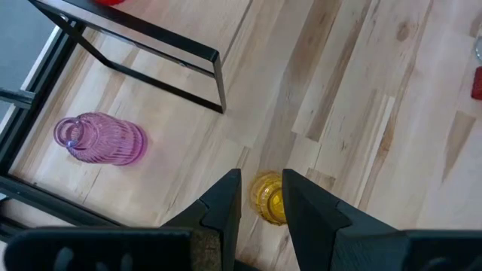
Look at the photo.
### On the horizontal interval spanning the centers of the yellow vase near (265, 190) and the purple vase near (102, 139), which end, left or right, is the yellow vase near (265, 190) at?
right

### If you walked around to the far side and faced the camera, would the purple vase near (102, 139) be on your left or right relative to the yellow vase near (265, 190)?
right

